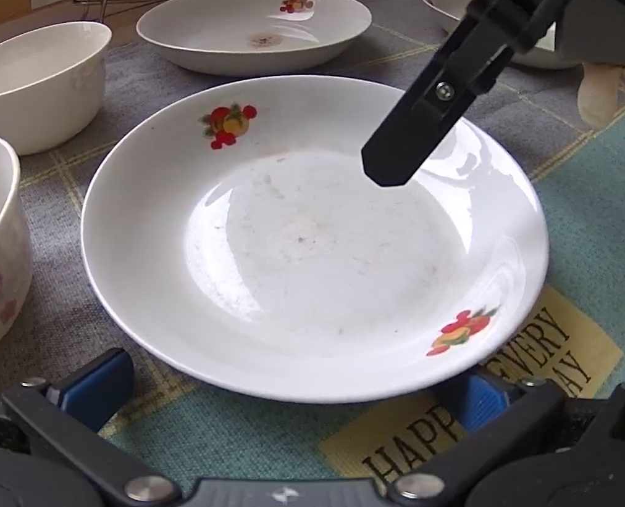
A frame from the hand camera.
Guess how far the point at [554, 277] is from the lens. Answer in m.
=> 0.184 meters
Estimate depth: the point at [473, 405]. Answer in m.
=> 0.110 meters
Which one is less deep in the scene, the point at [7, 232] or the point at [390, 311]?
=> The point at [7, 232]
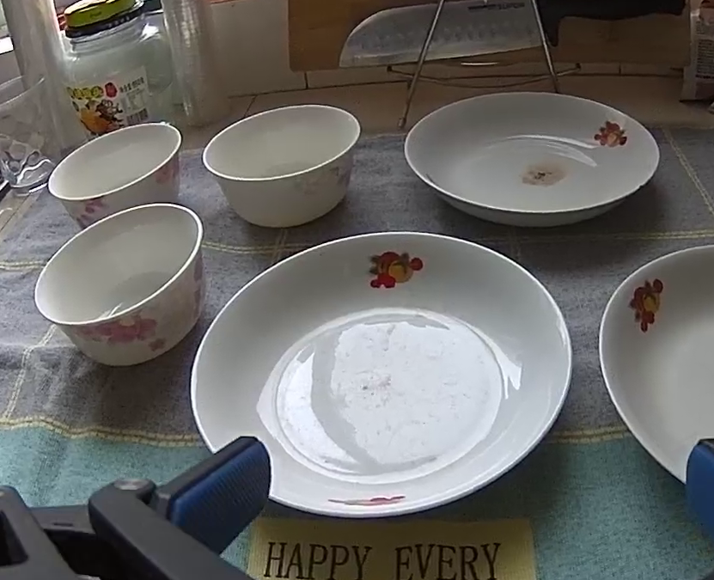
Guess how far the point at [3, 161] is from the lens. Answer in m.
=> 0.545 meters
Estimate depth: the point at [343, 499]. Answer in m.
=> 0.255 meters
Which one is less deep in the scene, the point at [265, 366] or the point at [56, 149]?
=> The point at [265, 366]
